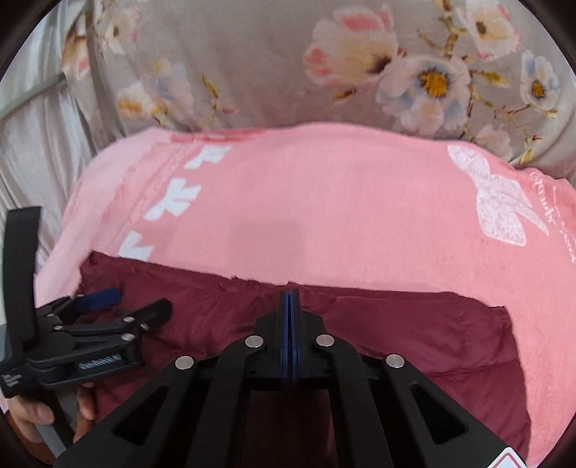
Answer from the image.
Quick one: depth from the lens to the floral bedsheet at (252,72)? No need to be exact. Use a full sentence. The floral bedsheet at (252,72) sits 0.35 m from the camera.
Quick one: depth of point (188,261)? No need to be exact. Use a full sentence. Point (188,261) sits 0.28 m from the camera.
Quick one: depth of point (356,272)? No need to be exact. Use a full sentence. Point (356,272) sits 0.24 m from the camera.
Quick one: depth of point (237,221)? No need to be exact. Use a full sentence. Point (237,221) sits 0.32 m from the camera.
